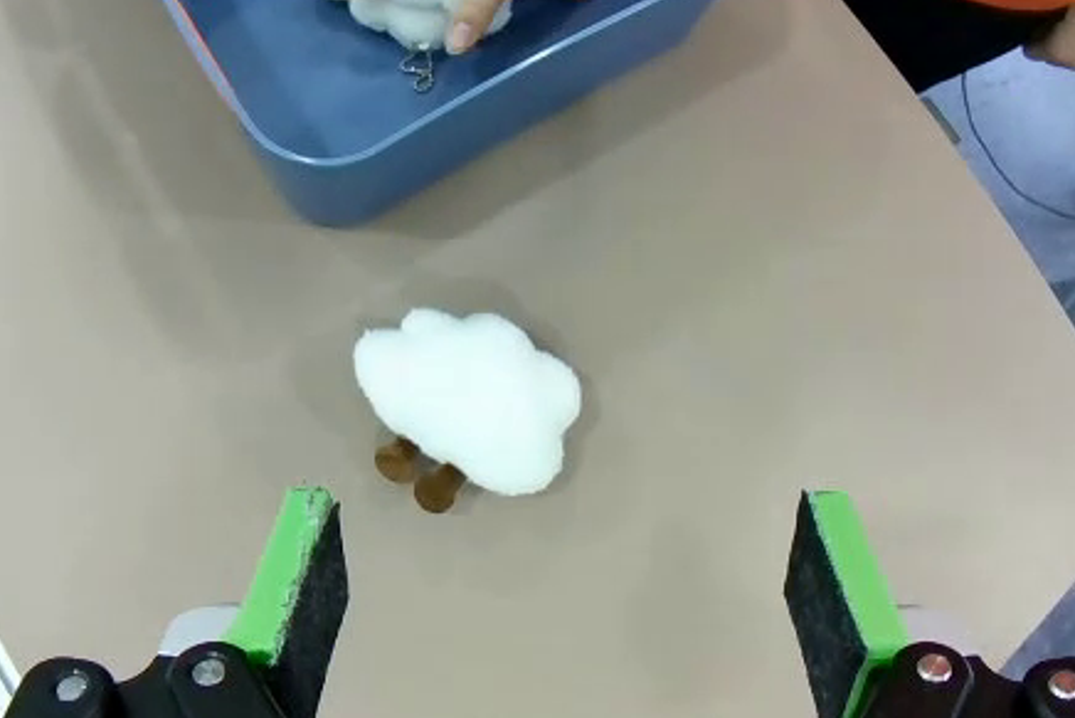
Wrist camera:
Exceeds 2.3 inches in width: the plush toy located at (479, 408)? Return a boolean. true
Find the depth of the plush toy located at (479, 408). approx. 0.380 metres
